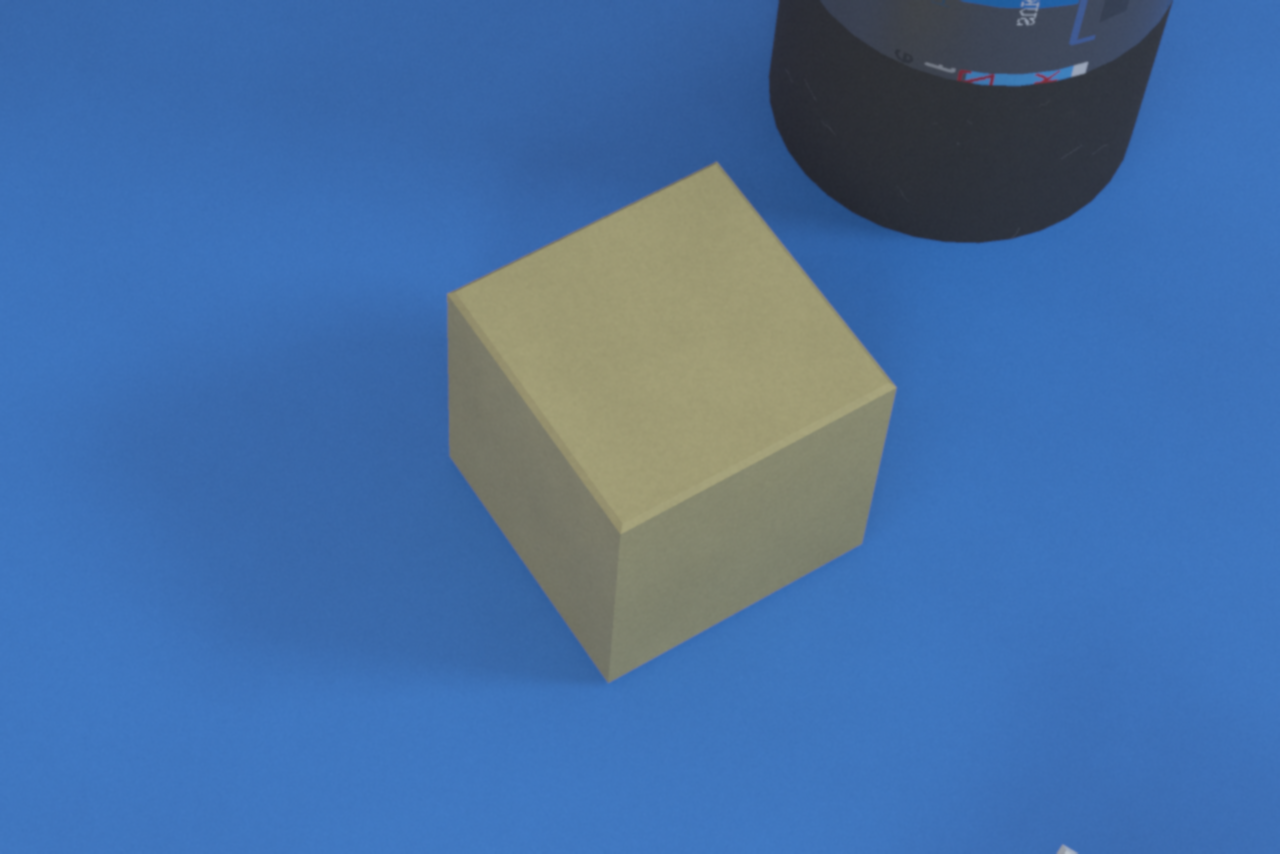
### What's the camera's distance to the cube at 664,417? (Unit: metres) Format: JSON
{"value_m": 0.400}

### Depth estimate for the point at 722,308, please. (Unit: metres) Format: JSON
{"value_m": 0.409}

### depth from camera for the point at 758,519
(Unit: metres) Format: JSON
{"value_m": 0.412}

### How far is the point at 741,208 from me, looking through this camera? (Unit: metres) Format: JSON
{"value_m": 0.418}

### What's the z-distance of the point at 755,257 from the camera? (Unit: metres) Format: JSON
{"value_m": 0.414}

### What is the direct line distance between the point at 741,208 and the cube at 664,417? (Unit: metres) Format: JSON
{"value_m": 0.037}

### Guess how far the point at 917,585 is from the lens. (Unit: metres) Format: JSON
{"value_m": 0.439}

